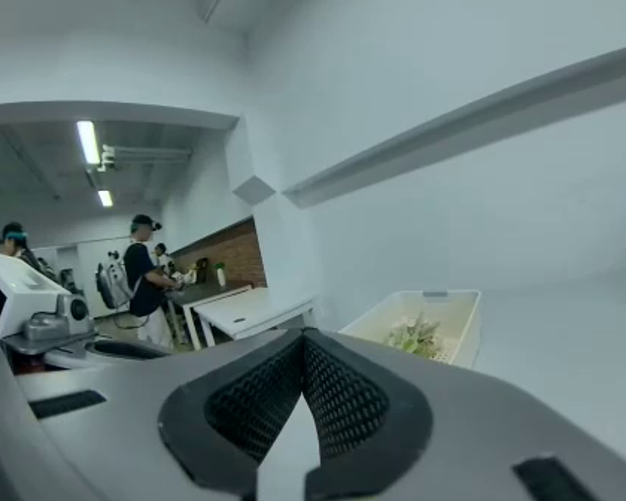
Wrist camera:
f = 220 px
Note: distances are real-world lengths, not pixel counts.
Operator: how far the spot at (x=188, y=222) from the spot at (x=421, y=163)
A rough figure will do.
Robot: around 3.5m
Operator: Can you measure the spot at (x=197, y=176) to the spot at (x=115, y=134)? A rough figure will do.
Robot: around 1.5m
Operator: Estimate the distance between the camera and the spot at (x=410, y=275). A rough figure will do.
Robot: around 1.2m
